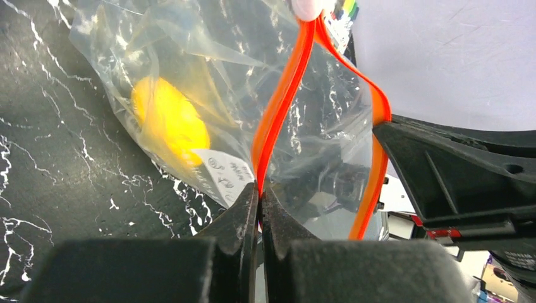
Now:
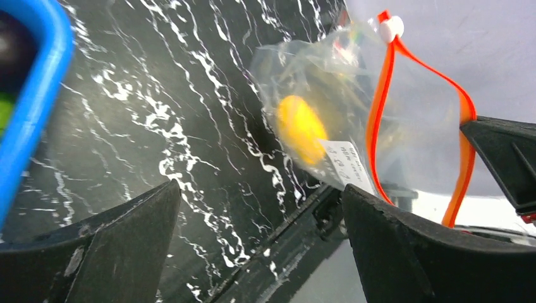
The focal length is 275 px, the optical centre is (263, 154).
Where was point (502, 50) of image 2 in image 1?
[487, 48]
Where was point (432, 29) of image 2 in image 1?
[426, 16]
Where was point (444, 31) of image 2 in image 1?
[437, 20]
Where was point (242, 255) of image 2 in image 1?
hidden
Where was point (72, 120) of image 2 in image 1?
[14, 49]
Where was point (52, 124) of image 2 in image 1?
out of view
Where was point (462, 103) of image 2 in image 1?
moved
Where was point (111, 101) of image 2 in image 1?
[70, 34]
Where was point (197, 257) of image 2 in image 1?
[162, 226]
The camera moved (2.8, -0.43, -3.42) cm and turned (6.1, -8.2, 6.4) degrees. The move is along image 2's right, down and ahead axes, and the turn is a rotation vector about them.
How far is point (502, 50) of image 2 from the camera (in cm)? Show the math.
In image 1: (487, 48)
Lens distortion: small
Without the rotation = (487, 48) rotated by (-6.1, 8.2, -6.4) degrees = (536, 40)
Parallax in x = 536 − 502 = 34 px
Pixels from centre = 536 − 263 = 273 px
Depth = (focal length × move right − pixels from centre × move ahead) ÷ parallax = (275 × 2.8 − 273 × (-3.42)) ÷ 34 = (770 − (-933.66)) ÷ 34 = 1703.66 ÷ 34 = 50.1 cm
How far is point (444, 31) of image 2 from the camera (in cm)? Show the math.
In image 1: (437, 20)
Lens distortion: small
Without the rotation = (437, 20) rotated by (-6.1, 8.2, -6.4) degrees = (471, 22)
Parallax in x = 471 − 444 = 27 px
Pixels from centre = 471 − 263 = 208 px
Depth = (focal length × move right − pixels from centre × move ahead) ÷ parallax = (275 × 2.8 − 208 × (-3.42)) ÷ 27 = (770 − (-711.36)) ÷ 27 = 1481.36 ÷ 27 = 54.9 cm
